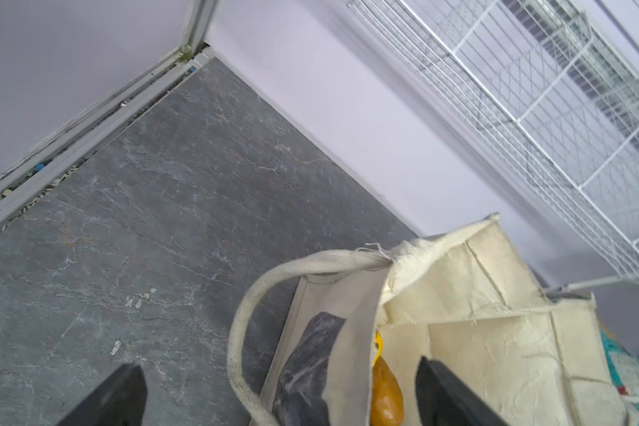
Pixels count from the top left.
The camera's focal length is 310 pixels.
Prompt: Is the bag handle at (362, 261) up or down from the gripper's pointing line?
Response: down

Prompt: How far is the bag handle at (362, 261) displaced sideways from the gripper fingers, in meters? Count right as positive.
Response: 0.066

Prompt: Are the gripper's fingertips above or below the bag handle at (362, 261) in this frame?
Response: below

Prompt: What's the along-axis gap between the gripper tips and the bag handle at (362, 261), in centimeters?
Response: 12.2

